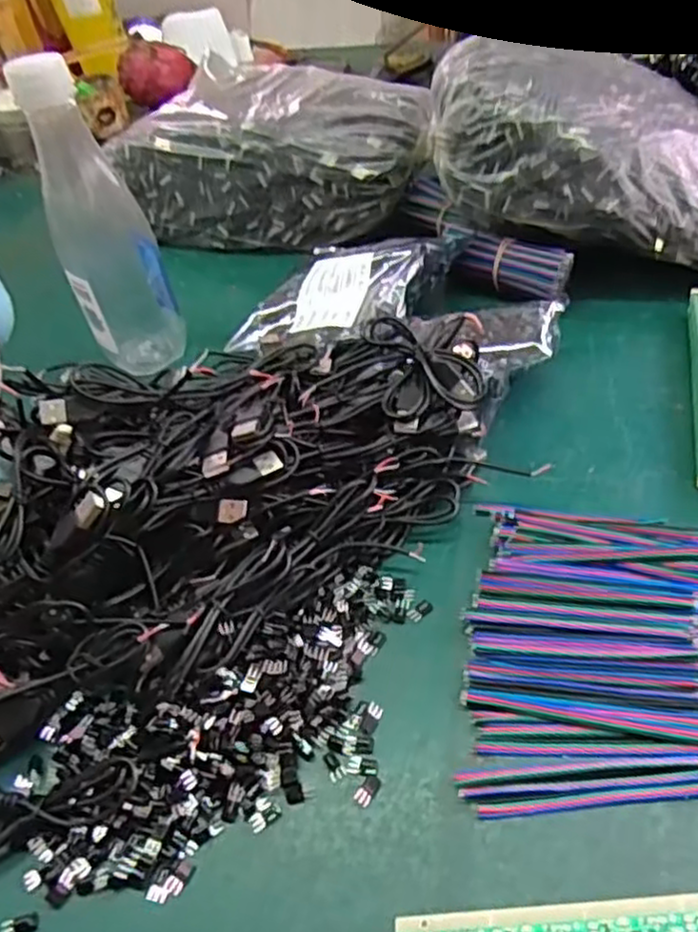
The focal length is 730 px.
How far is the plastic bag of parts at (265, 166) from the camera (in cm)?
64.1
